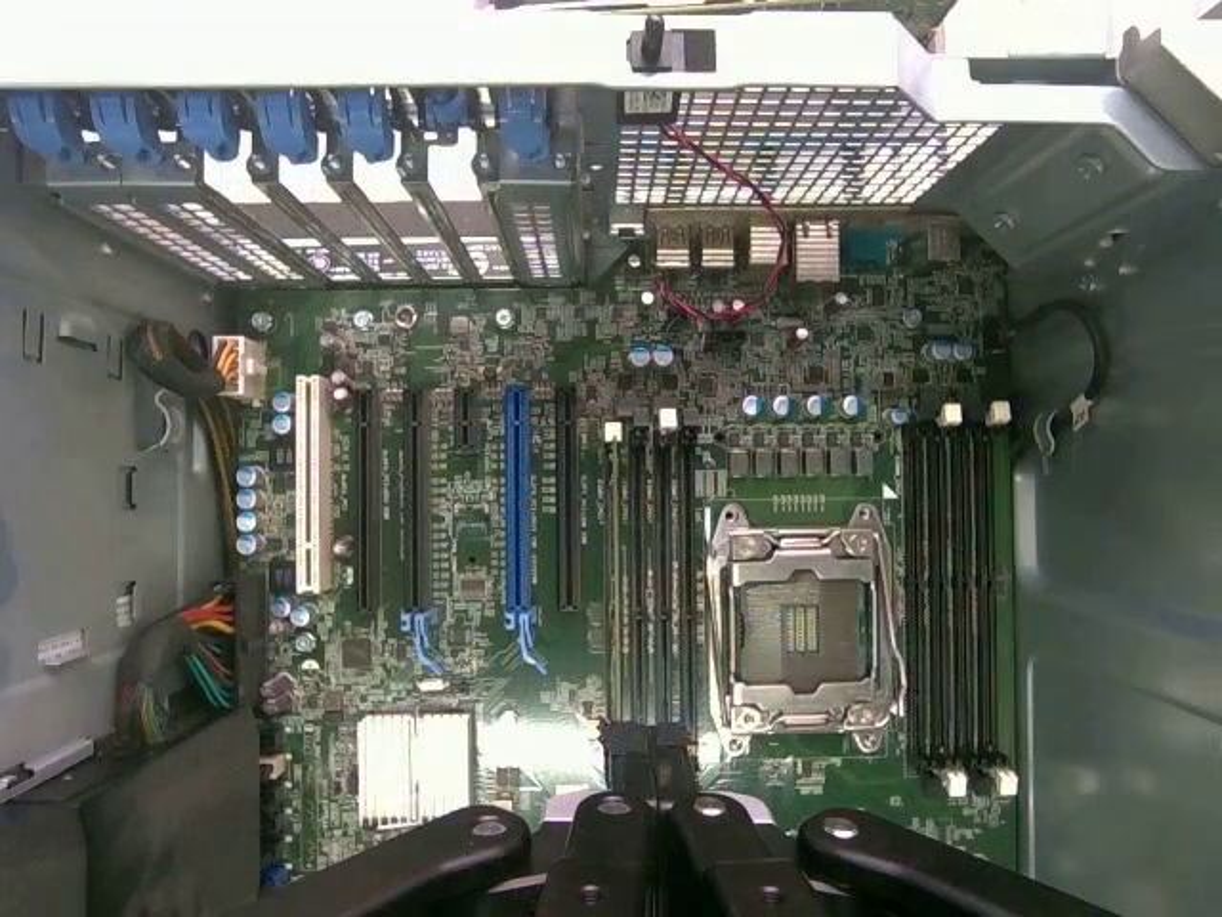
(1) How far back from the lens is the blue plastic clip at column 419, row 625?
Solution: 296 millimetres.
